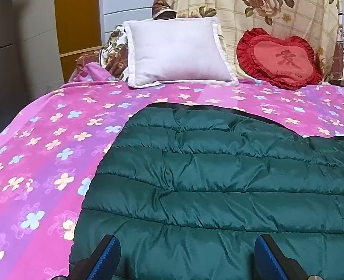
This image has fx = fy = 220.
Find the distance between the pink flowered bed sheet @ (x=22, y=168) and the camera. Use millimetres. 367 mm
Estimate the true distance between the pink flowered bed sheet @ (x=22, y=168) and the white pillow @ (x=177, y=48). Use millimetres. 667 mm
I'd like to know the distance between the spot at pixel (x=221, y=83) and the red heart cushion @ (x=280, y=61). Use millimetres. 387 mm
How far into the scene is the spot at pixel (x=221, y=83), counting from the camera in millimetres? 791 mm
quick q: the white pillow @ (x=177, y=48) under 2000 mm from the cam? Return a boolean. True
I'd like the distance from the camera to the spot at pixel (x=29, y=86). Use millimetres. 1425 mm
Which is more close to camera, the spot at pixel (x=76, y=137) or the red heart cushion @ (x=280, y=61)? The spot at pixel (x=76, y=137)
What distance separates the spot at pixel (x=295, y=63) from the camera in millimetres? 893 mm
